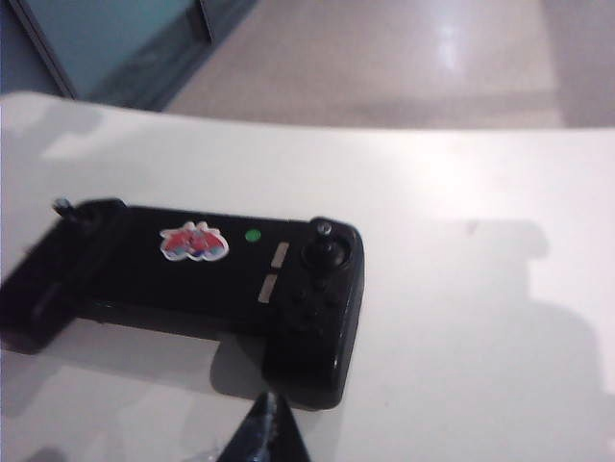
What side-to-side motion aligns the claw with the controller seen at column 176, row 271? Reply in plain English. Should be 0.077m left.
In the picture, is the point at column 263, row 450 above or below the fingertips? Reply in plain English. The point at column 263, row 450 appears below the fingertips in the picture.
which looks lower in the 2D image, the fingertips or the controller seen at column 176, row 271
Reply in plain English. The fingertips are lower in the 2D image.
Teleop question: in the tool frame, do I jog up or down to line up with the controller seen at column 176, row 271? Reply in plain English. You'd move down.
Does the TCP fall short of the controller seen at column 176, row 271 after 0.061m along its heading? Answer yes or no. Yes.
